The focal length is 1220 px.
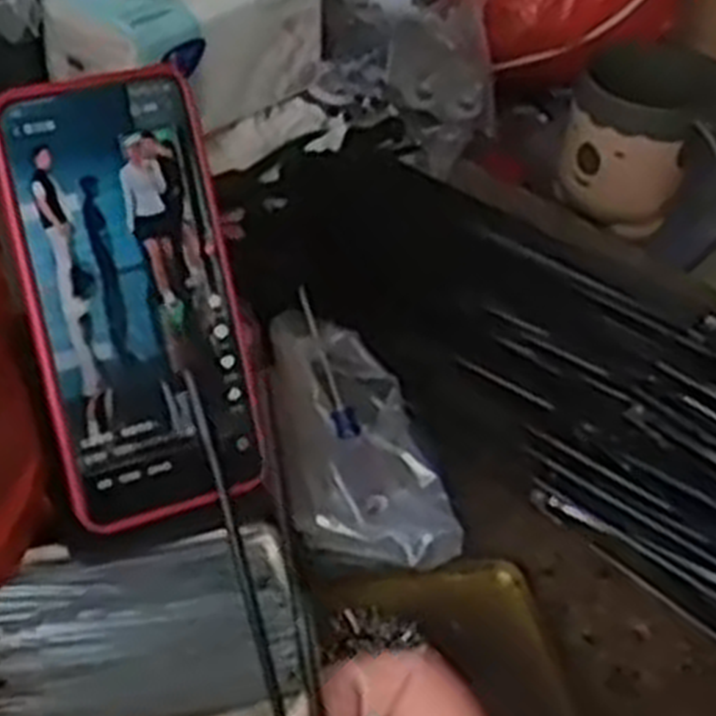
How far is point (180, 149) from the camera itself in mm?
451

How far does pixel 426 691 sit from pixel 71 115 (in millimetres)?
238

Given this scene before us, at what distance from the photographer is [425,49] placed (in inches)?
30.05

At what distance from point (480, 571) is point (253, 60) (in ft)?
1.073

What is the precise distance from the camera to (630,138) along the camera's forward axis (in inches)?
30.22

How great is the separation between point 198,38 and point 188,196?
24.0 cm

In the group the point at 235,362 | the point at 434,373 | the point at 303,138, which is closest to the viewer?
the point at 235,362

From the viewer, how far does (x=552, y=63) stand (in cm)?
89.3

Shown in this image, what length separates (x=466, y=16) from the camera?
0.796 m

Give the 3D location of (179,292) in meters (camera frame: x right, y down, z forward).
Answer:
(-0.067, -0.025, 0.455)

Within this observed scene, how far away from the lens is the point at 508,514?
56.2 cm

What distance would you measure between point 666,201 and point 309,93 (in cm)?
24.6

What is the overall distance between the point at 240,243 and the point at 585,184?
272 millimetres

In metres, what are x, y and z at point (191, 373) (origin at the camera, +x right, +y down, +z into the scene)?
(-0.063, 0.006, 0.460)

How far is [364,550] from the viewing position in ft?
1.675

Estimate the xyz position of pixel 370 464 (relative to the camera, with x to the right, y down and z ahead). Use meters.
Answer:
(0.005, 0.045, 0.526)

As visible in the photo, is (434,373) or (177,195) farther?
(434,373)

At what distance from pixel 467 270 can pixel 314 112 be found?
17.0 centimetres

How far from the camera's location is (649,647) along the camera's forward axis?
20.52 inches

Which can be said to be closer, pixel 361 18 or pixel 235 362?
pixel 235 362

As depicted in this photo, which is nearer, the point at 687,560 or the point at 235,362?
the point at 235,362

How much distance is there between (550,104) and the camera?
939mm

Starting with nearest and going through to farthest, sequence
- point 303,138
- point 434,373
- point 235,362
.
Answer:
point 235,362 → point 434,373 → point 303,138
